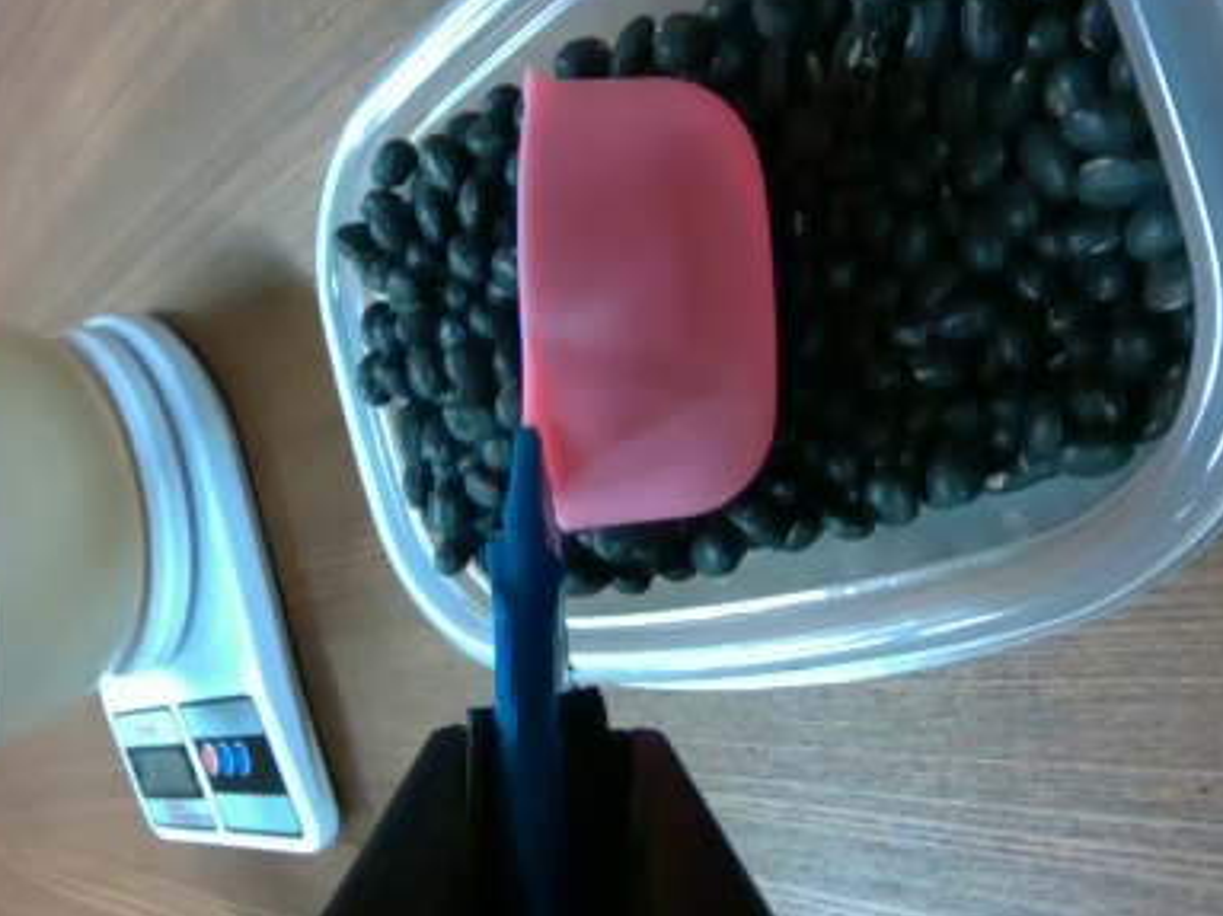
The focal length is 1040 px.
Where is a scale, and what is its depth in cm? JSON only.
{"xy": [202, 700], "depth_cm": 39.7}
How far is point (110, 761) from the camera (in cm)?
53.7
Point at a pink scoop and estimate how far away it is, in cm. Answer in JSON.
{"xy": [643, 193], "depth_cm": 13.9}
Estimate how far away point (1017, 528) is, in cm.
15.7
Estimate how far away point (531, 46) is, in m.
0.177
